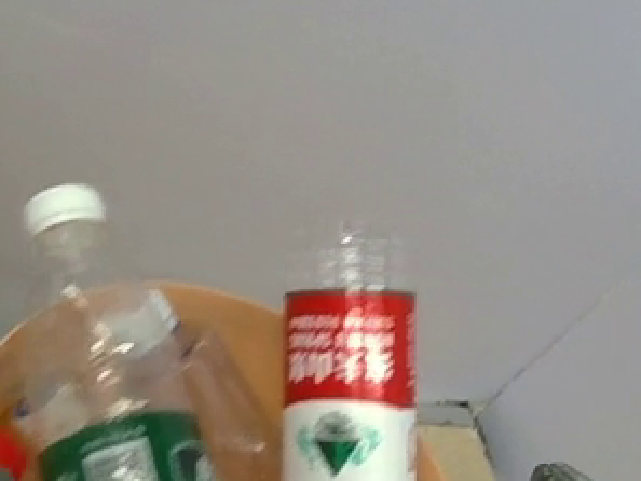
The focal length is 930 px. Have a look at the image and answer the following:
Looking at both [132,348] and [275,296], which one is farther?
[275,296]

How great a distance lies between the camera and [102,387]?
342 millimetres

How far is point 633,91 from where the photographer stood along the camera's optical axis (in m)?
0.650

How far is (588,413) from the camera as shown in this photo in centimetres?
83.1

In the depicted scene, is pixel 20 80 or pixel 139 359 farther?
pixel 20 80

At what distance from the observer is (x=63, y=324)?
359 millimetres

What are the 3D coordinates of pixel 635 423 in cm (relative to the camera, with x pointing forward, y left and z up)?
(78.4, -26.9, -15.7)

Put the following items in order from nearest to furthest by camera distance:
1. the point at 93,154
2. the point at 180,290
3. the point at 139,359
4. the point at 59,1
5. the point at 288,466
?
1. the point at 139,359
2. the point at 288,466
3. the point at 180,290
4. the point at 59,1
5. the point at 93,154

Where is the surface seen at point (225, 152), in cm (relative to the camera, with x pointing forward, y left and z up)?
(59.0, 6.0, 5.4)

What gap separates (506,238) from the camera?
739mm

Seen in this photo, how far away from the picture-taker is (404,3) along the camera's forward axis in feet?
1.769

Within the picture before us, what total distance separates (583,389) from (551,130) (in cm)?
29.3

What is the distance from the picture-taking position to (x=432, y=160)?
64.8cm

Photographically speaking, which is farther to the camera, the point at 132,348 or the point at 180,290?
the point at 180,290

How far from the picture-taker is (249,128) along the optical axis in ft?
1.905

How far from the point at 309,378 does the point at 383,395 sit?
0.034m

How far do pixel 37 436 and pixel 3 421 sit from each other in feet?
0.094

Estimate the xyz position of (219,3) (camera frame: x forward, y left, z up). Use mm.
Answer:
(508, 54, 125)

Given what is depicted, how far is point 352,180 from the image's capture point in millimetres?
639

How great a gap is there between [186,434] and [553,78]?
384 millimetres

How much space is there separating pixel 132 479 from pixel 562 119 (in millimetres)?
436

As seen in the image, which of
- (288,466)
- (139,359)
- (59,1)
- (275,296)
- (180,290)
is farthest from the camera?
(275,296)

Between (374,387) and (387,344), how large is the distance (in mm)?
21
